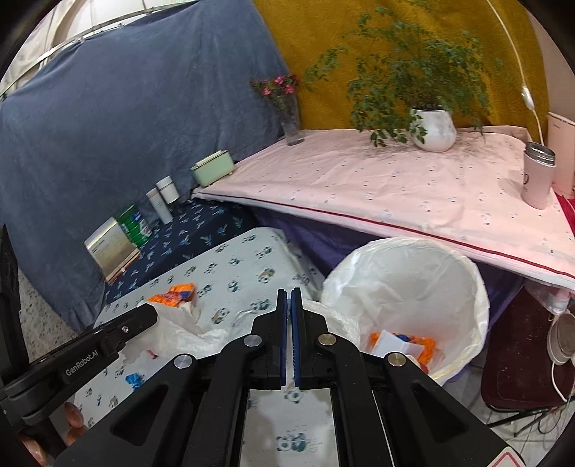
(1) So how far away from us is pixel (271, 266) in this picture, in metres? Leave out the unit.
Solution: 0.445
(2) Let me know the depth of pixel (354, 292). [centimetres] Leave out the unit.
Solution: 35.6
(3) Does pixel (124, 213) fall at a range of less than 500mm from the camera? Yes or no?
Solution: No
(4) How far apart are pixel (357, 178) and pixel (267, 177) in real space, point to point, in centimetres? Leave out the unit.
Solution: 36.5
